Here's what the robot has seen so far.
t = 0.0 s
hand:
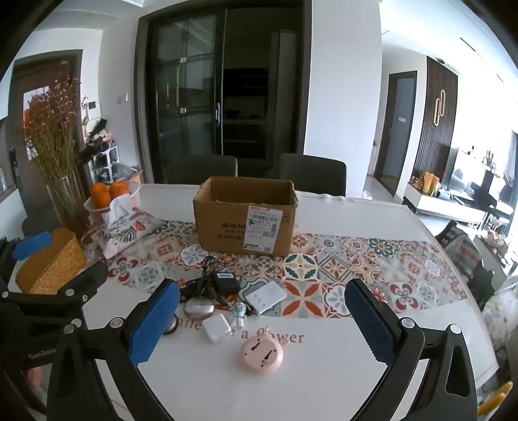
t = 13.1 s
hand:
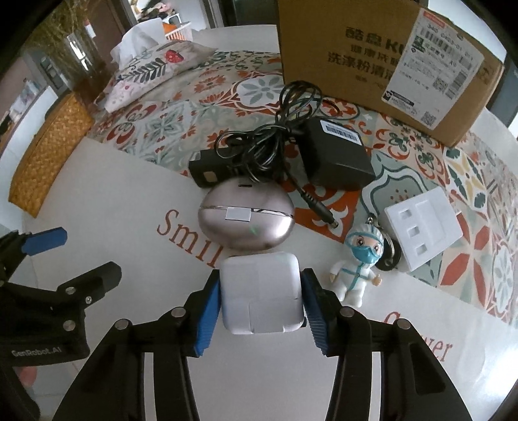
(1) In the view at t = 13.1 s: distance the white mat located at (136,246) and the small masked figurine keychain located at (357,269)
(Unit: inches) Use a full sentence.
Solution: The straight-line distance between the white mat located at (136,246) and the small masked figurine keychain located at (357,269) is 6.9 in.
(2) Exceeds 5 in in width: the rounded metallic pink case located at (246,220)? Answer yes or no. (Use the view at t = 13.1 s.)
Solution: no
